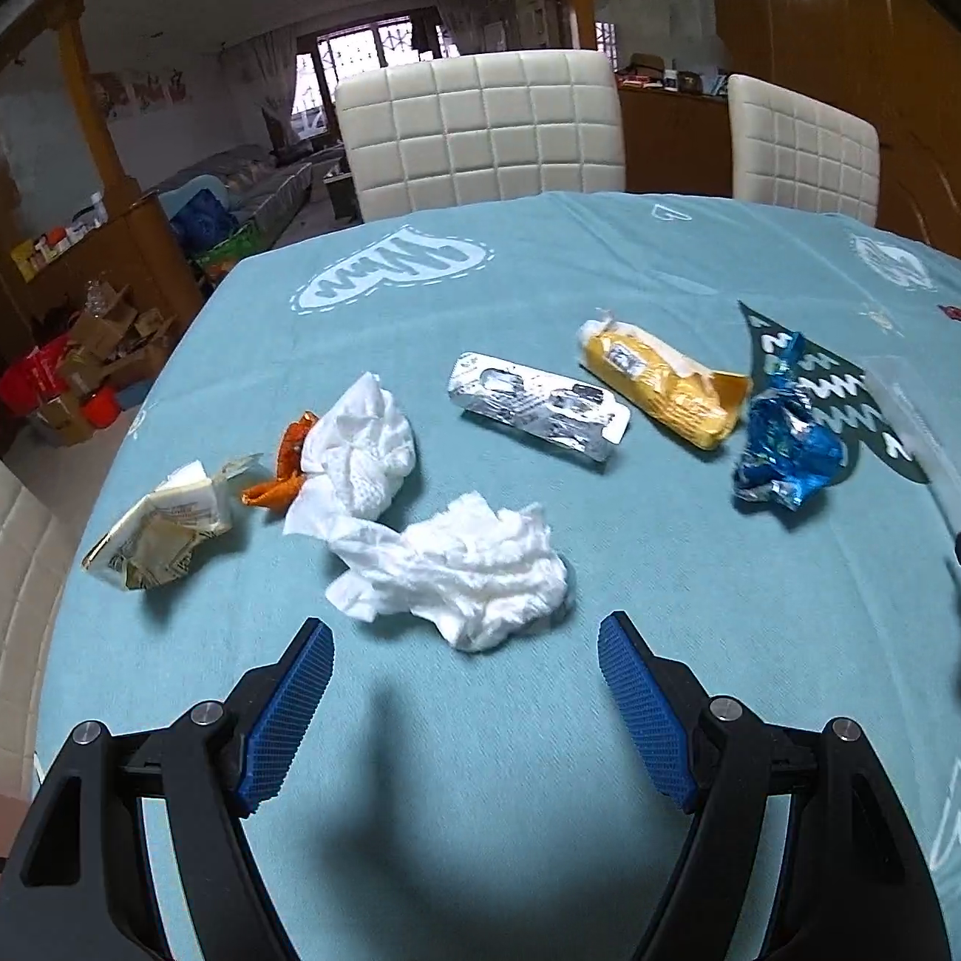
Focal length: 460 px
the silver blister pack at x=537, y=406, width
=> About 2.7 cm.
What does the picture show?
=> A two-jawed gripper is held over a table with a blue cloth, where crumpled tissues, wrappers and other litter are scattered, with pale chairs and a cluttered room behind.
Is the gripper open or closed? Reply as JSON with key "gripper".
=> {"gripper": "open"}
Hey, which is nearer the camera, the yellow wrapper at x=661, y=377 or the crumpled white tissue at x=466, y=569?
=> The crumpled white tissue.
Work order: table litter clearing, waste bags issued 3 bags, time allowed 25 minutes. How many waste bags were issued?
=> The work order says 3 bags were issued.
